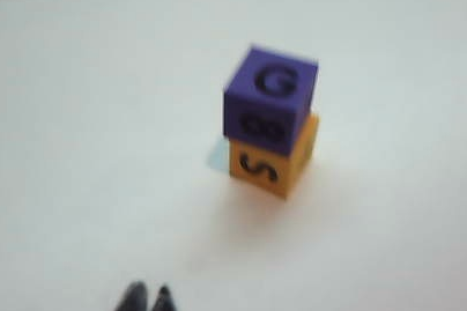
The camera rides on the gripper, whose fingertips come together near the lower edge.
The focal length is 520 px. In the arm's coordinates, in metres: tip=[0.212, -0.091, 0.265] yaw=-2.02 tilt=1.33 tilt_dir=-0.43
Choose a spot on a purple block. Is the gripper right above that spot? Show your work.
Purple block: pixel (269, 91)
Going straight down, the gripper lands: below the image
Offset right in the image: about 0.043 m
Offset up in the image: about 0.210 m
Image right, in the arm's axes = (cos(yaw), sin(yaw)) = (cos(-2.02), sin(-2.02)) = (-0.434, -0.901)
Image up, in the arm's axes = (-sin(yaw), cos(yaw)) = (0.901, -0.434)
Move = offset right * image right + offset up * image up = 0.043 * (-0.434, -0.901) + 0.210 * (0.901, -0.434) = (0.171, -0.130) m
New position = tip + move = (0.212, -0.091) + (0.171, -0.130) = (0.383, -0.221) m
Length of the move = sqrt(0.171^2 + (-0.130)^2) = 0.215 m
Lined up (within 0.02 m)? 0.215 >= 0.02, so no
